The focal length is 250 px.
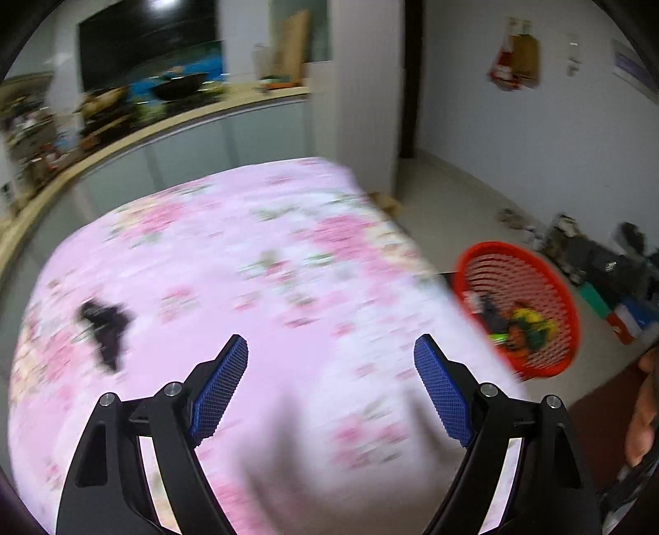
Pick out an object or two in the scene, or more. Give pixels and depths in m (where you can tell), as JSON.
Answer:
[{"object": "black scrap", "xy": [105, 327]}, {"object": "floral tabletop", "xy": [255, 264], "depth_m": 0.267}]

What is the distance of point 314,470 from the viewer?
0.131 m

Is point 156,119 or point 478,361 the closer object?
point 478,361

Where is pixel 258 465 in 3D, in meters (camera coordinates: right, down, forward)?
(-0.049, 0.132, 0.133)

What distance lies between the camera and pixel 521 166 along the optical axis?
4.393 feet

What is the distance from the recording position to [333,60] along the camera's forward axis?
685 mm

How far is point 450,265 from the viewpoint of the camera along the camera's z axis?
1199 mm

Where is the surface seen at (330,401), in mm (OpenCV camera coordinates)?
(1, 92, 166)

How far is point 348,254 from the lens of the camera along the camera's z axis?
0.879ft

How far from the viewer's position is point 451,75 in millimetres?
1415

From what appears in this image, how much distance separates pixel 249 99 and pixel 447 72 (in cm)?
170.8

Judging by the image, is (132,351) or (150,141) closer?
(132,351)

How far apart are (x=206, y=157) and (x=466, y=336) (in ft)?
3.740

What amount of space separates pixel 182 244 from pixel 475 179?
7.171ft

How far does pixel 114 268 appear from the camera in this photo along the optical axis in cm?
26.7

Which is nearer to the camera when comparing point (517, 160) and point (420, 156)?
point (517, 160)

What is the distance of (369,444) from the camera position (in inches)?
5.60

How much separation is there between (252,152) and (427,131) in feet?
5.830
